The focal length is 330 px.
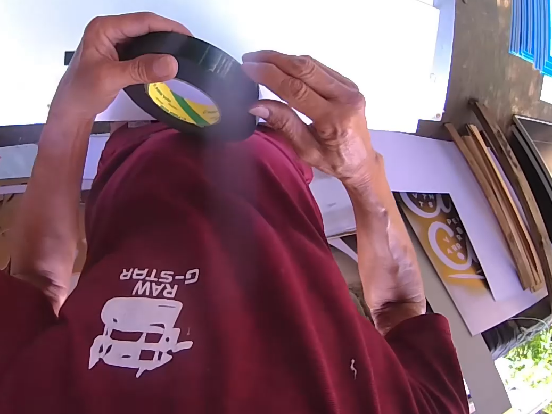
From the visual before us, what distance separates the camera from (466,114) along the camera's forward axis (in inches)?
58.83

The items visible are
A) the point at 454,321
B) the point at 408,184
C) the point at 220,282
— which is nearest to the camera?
the point at 220,282

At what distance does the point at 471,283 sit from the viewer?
1080 millimetres

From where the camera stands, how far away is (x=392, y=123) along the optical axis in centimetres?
58.7

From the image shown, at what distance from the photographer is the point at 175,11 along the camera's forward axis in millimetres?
392

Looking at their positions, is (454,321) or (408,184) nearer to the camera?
(454,321)

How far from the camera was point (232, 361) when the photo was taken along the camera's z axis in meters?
0.174

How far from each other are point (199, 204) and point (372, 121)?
1.329ft

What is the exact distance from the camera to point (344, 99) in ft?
0.813

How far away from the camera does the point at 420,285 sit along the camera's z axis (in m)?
0.392

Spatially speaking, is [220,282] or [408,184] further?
[408,184]

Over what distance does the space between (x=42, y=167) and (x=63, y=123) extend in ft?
0.177

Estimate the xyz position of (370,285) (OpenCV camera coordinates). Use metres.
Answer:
(0.127, 0.101, 0.406)

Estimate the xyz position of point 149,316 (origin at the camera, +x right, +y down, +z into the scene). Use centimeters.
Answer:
(-7.9, 7.4, 19.5)

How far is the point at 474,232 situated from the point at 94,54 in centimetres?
146.7

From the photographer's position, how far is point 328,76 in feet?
0.805

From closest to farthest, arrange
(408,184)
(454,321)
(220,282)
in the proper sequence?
(220,282) < (454,321) < (408,184)

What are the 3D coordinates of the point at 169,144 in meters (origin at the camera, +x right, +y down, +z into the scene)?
(-0.116, -0.068, 0.342)

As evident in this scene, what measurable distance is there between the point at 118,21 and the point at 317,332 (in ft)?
0.925

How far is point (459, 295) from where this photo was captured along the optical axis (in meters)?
1.035

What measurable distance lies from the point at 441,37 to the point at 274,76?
1.590ft

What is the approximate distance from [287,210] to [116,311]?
18.9 cm
